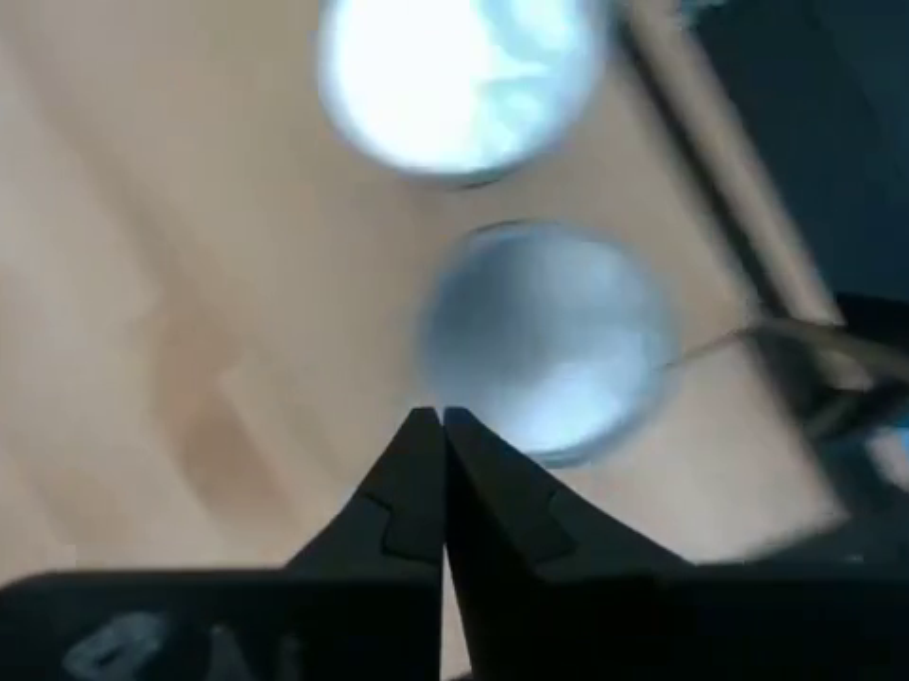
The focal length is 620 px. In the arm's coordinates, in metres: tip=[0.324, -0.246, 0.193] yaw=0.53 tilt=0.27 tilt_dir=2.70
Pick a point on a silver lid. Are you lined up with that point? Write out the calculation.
Silver lid: pixel (457, 76)
Where the gripper would land: (460, 318)
Gap right in the picture ~ 0.000 m
Gap up in the picture ~ 0.078 m
Picture right, in the arm's axes = (cos(yaw), sin(yaw)) = (cos(0.53), sin(0.53)) = (0.863, 0.506)
Picture up, in the arm's axes = (-sin(yaw), cos(yaw)) = (-0.506, 0.863)
Move = gap right * picture right + gap up * picture up = 0.000 * (0.863, 0.506) + 0.078 * (-0.506, 0.863) = (-0.039, 0.067) m
New position = tip + move = (0.324, -0.246) + (-0.039, 0.067) = (0.285, -0.179) m
Length of the move = sqrt((-0.039)**2 + 0.067**2) = 0.078 m
Lined up (within 0.02 m)? 0.078 >= 0.02, so no
